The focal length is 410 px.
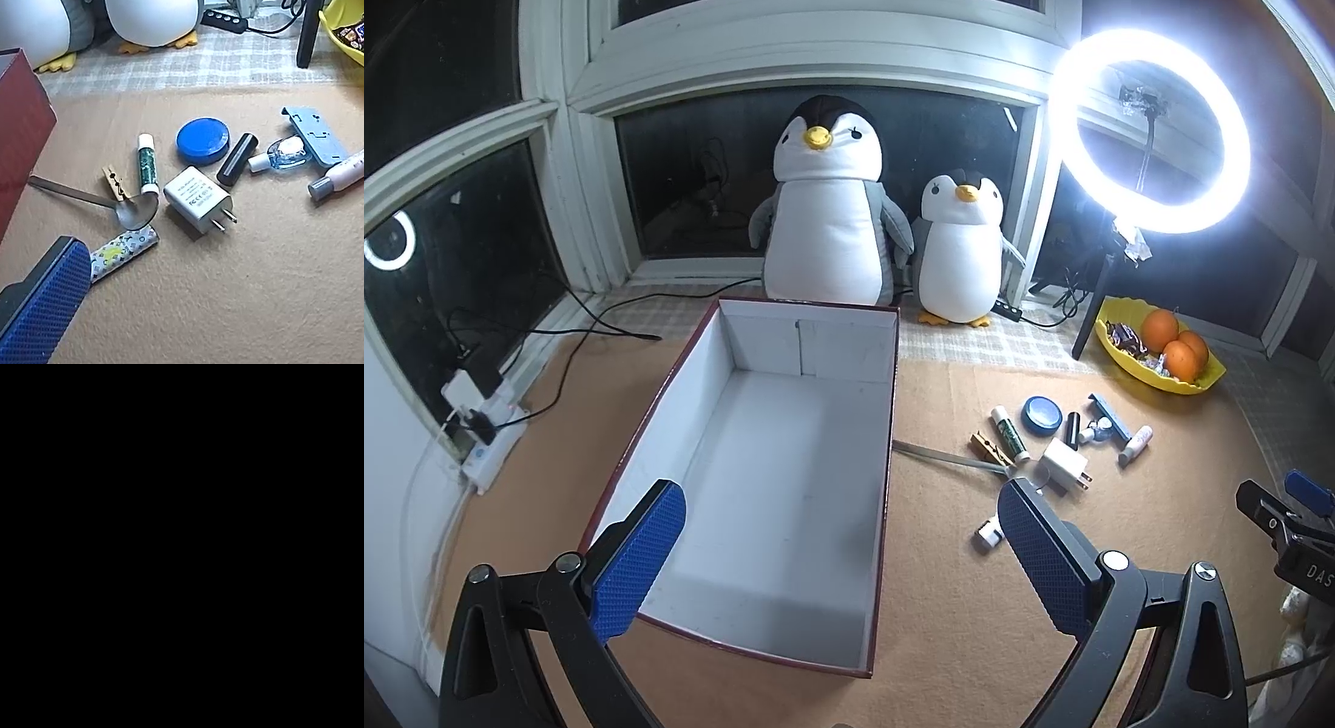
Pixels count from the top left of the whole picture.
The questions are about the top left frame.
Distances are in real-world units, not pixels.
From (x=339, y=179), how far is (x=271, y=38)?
244 millimetres

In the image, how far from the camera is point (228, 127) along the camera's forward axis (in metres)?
0.398

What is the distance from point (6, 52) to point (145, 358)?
319 mm

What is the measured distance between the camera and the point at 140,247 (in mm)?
326

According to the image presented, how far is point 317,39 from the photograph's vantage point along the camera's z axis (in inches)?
18.16

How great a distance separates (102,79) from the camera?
0.493 meters

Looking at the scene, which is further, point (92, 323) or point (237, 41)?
point (237, 41)

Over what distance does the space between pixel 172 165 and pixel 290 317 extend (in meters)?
0.177

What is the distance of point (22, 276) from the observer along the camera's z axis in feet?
1.116

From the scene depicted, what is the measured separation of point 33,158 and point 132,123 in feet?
0.376

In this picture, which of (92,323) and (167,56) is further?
(167,56)

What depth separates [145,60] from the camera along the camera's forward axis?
1.639 ft

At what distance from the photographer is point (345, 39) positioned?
0.401 meters

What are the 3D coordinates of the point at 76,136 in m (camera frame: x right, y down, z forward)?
(-0.116, -0.047, 0.437)

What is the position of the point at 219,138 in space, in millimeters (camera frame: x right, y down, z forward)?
(34, -40, 375)

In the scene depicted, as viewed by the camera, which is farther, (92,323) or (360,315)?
(92,323)

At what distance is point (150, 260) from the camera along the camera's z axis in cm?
32.7
